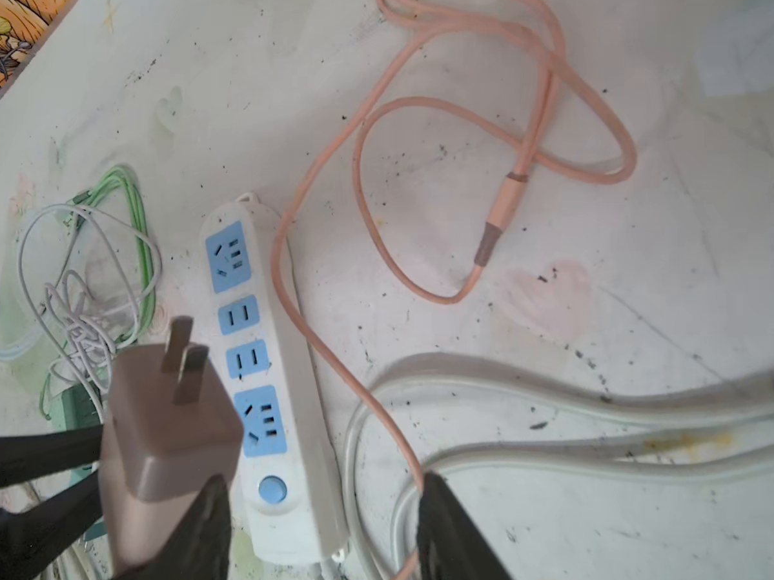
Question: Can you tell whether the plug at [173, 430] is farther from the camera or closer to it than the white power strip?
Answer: closer

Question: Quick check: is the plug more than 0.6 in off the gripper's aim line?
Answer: yes

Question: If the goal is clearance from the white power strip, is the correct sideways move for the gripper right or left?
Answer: right

